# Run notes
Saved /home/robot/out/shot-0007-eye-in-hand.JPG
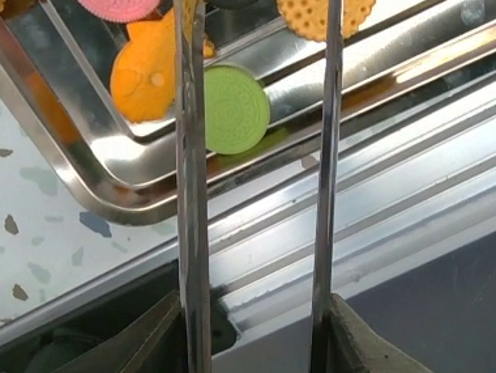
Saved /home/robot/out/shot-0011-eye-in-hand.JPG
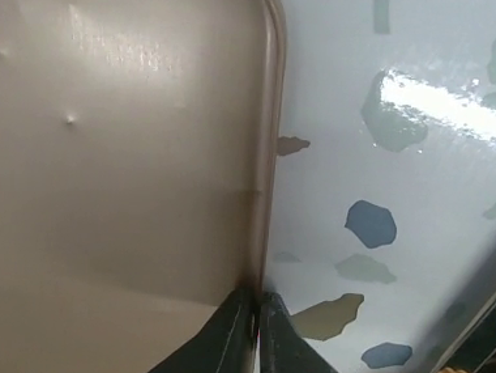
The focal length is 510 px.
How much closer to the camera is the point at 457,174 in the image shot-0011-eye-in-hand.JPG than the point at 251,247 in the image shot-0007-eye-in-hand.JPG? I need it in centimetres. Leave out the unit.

19.0

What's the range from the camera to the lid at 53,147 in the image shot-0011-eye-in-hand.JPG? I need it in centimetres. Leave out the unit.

12.7

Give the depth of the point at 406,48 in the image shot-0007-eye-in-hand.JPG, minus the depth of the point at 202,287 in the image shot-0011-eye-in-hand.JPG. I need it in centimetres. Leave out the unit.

11.4

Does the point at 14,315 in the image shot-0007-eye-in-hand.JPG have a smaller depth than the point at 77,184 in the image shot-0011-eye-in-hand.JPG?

nope

